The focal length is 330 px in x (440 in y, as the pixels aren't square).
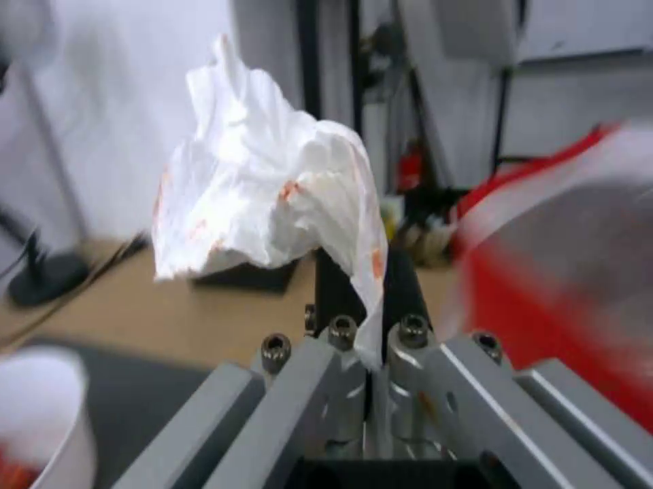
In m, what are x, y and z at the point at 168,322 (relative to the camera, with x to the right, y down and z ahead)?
(-0.295, 0.106, 0.599)

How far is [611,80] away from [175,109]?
9.495 feet

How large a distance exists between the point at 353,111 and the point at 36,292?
98.5cm

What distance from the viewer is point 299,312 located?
584 millimetres

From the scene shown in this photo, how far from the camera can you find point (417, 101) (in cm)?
241.7

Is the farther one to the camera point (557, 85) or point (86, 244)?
point (557, 85)

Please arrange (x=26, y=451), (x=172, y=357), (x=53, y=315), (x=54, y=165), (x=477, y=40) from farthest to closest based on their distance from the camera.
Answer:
(x=477, y=40) > (x=54, y=165) > (x=53, y=315) > (x=172, y=357) > (x=26, y=451)

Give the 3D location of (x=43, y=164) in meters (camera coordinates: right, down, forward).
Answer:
(-0.686, -0.144, 0.778)

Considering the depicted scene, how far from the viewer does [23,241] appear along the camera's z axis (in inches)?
26.42

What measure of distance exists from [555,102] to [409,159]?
1115 millimetres

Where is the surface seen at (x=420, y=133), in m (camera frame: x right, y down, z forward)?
(0.685, -0.635, 2.522)

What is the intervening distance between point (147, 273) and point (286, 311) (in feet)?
1.139

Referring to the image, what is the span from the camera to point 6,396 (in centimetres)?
40.4

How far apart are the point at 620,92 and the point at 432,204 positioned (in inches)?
57.78

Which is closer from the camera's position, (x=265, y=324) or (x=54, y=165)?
(x=265, y=324)

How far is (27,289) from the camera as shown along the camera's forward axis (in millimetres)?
669

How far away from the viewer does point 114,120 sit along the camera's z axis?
719 mm

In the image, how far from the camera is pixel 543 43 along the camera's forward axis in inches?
85.57

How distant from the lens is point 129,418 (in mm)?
455

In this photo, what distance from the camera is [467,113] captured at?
2616 millimetres

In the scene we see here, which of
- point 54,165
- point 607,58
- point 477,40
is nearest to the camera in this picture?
point 54,165

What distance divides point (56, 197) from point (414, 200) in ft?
6.430
